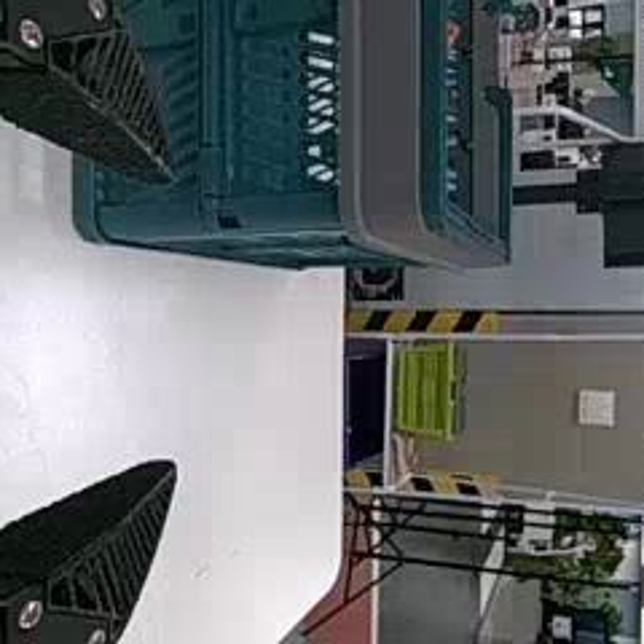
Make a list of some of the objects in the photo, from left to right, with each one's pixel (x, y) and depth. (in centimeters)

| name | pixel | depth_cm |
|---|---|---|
| teal plastic basket | [250, 97] | 35.3 |
| yellow-green plastic crate | [427, 385] | 201.9 |

